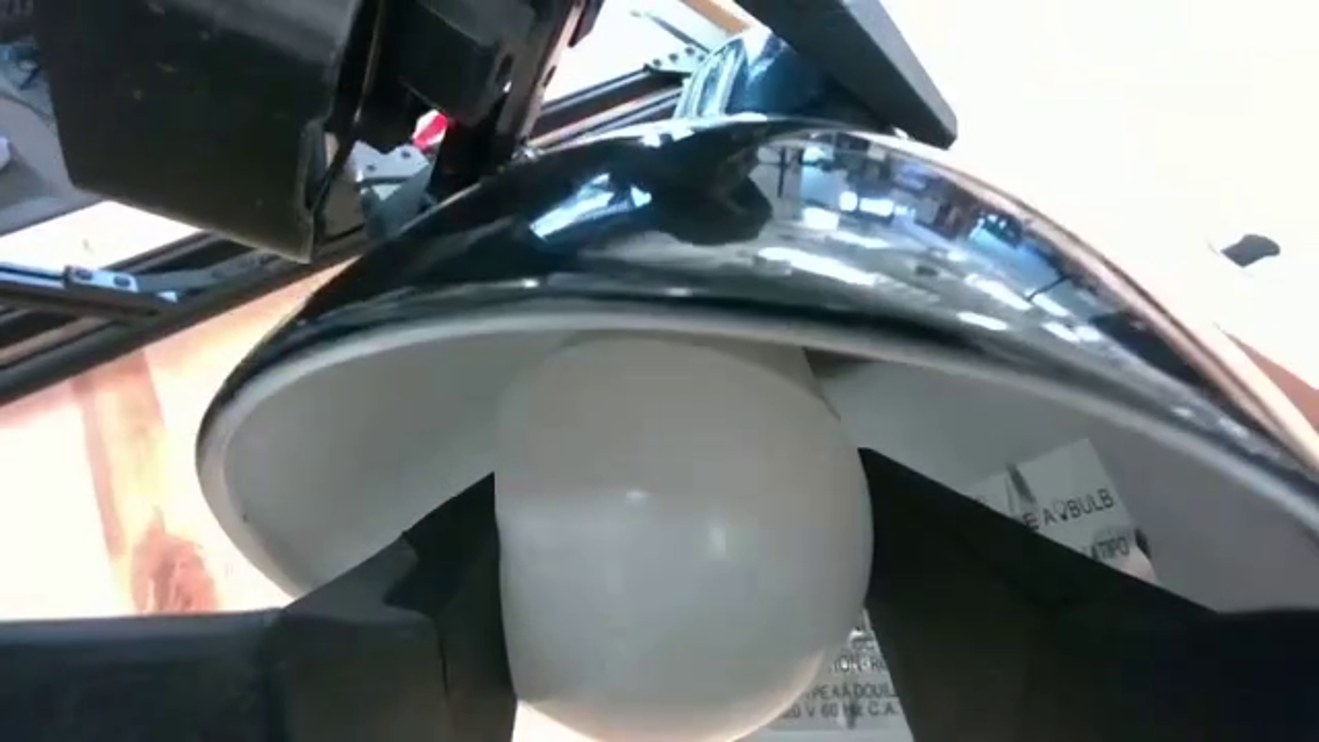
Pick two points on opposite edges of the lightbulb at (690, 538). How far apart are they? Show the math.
Physical size ≈ 4.5 cm
Edges: (499, 538), (870, 538)
Apparent size = 870 − 499 = 371 px
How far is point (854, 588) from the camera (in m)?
0.082
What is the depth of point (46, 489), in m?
0.409
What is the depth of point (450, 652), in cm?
6.3
